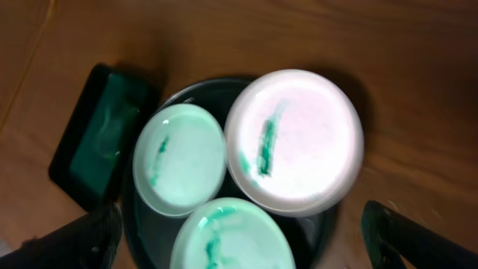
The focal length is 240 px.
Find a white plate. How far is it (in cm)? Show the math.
Position in the image: (298, 141)
Edges: (286, 69), (303, 216)
Apparent size = √((303 − 286)² + (216 − 69)²) = 148 px
Physical size ≈ 19.1 cm
Depth = focal length × physical size ÷ apparent size = 240 × 19.1 ÷ 148 = 31.0 cm
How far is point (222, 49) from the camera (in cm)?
43.6
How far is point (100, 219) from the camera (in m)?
0.081
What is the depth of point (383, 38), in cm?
32.7
